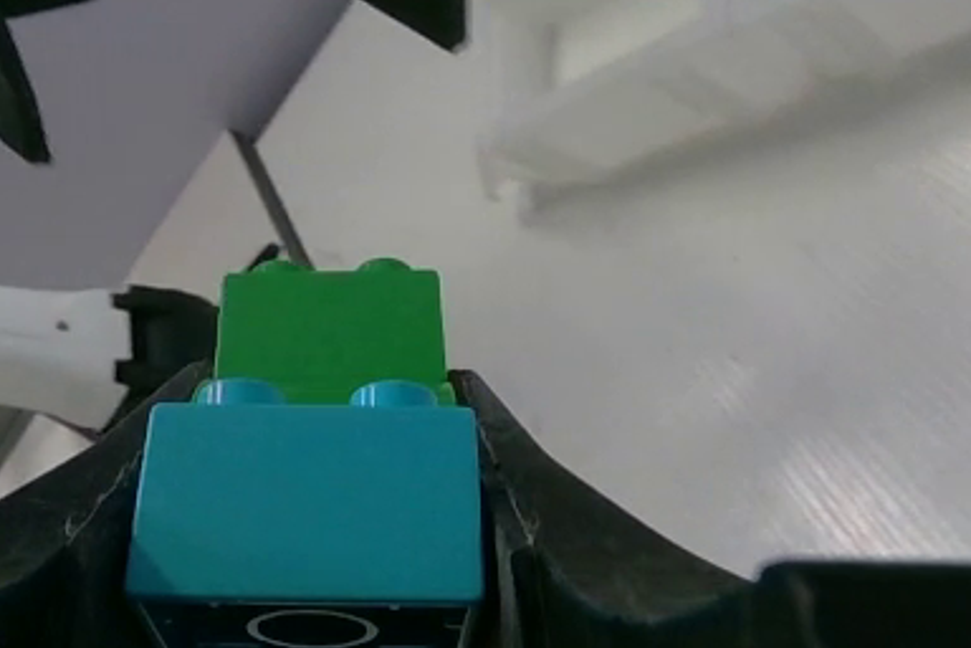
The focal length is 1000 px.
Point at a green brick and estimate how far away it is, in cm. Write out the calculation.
Pixel: (317, 335)
Edge pixels: (217, 334), (440, 329)
Size in pixels = sqrt((440 - 217)^2 + (334 - 329)^2) = 223 px
True size ≈ 3.0 cm
Distance from the camera = focal length * true size / size in pixels = 1000 * 3.0 / 223 = 13.5 cm
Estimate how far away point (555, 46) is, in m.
0.573
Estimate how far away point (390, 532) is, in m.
0.090
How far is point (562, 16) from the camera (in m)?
0.567
